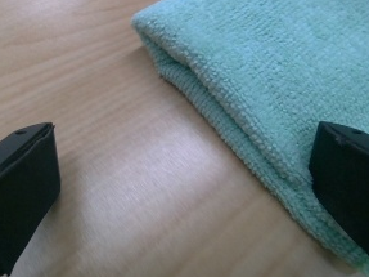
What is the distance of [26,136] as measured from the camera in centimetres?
7.4

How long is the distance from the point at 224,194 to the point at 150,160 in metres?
0.029

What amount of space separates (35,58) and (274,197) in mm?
114

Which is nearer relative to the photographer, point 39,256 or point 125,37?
point 39,256

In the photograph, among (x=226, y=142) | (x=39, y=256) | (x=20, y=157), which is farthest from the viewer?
(x=226, y=142)

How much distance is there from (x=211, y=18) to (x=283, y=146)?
5.2 cm

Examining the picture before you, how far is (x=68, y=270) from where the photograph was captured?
3.42 inches

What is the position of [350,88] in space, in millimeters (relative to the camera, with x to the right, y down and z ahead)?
(60, -18, 105)

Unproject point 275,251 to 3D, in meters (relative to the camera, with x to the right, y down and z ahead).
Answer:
(0.031, 0.038, 0.095)

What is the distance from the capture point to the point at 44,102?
0.110 meters

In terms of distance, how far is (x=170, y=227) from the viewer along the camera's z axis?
0.313 ft

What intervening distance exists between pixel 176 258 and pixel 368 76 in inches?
3.78

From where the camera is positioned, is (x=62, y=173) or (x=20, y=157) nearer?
(x=20, y=157)

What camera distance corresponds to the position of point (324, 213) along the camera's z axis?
8.9 centimetres

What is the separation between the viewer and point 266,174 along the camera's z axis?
9.8 cm

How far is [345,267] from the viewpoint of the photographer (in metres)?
0.096

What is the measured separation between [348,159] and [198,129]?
5.2 centimetres

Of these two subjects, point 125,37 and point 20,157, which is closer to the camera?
point 20,157

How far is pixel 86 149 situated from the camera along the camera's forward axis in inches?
4.08

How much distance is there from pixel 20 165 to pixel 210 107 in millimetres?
64

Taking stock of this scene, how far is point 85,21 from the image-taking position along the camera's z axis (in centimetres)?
13.0

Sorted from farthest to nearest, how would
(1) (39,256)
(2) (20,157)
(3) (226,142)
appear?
(3) (226,142)
(1) (39,256)
(2) (20,157)

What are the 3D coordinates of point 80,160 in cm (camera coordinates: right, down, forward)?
(-3.9, 0.8, 10.2)
